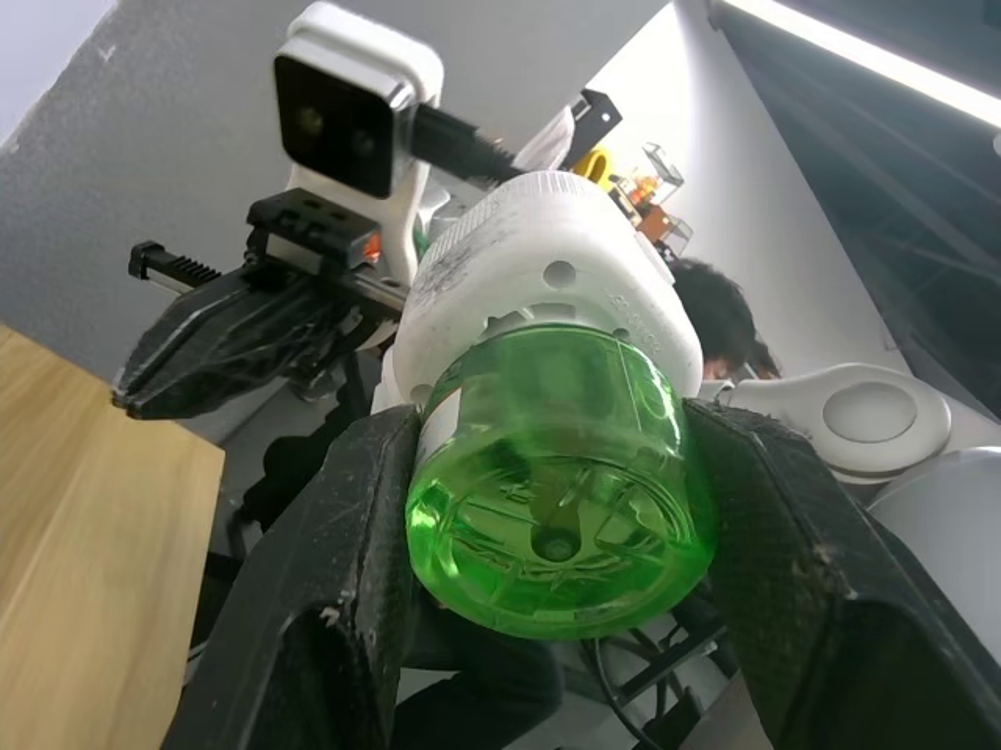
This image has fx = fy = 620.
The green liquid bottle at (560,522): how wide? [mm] 39 millimeters
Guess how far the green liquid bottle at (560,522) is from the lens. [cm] 8.6 centimeters
